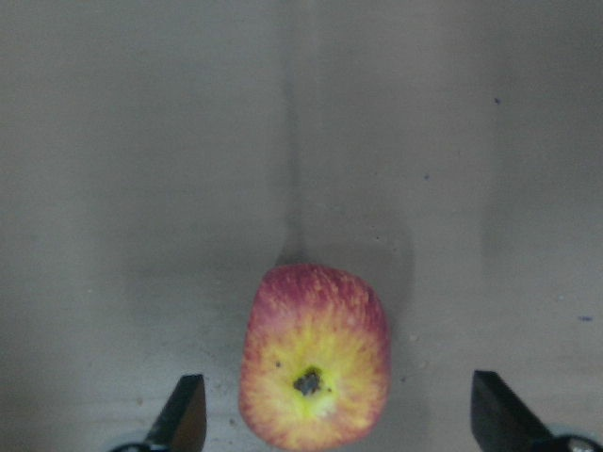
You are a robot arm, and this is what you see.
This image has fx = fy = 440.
Depth comparison between the surface at (272,336) and the surface at (224,202): which is farther?
=> the surface at (224,202)
500 mm — is the surface at (422,240) closer than that to the camera? (yes/no)
=> yes
What's the depth of the surface at (70,159) in this frame?
=> 212 mm
How far do you reckon the surface at (224,202) is from the surface at (272,336)?
=> 82 mm
